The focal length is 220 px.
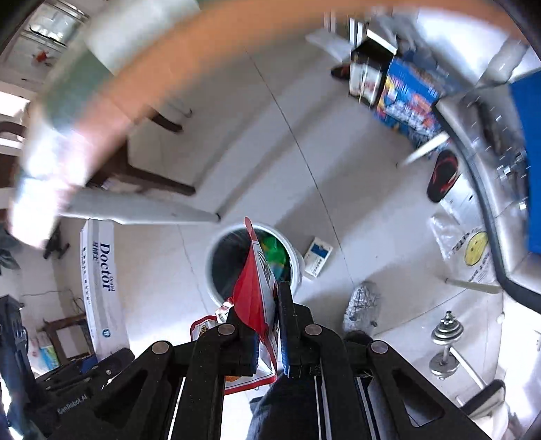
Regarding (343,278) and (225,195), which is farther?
(225,195)

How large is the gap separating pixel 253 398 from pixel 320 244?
723mm

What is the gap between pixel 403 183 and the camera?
2.215ft

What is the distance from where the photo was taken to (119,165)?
0.495m

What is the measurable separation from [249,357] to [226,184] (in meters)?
0.822

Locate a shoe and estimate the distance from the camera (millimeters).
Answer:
[363,306], 621 millimeters

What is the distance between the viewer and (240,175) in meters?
0.837

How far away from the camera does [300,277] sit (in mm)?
500

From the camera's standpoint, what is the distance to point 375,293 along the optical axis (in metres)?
0.639

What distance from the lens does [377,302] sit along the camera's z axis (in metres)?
0.625

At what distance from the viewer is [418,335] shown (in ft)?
1.977

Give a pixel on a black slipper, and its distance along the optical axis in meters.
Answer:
[443, 177], 0.611 meters

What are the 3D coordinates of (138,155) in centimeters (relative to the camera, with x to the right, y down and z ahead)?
(-74.4, -37.9, 102.0)

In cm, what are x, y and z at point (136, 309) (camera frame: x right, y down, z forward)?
(-74.3, 48.6, 95.2)

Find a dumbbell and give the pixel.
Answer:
(445, 348)

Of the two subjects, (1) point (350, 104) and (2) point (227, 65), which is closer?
(1) point (350, 104)

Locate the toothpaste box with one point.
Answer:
(101, 285)

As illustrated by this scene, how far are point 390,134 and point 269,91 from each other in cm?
54.0

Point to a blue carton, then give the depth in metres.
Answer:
(410, 96), 0.461 metres

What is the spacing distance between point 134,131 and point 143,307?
1.039 meters

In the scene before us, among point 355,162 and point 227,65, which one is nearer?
point 355,162

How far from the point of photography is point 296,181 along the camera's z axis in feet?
2.551
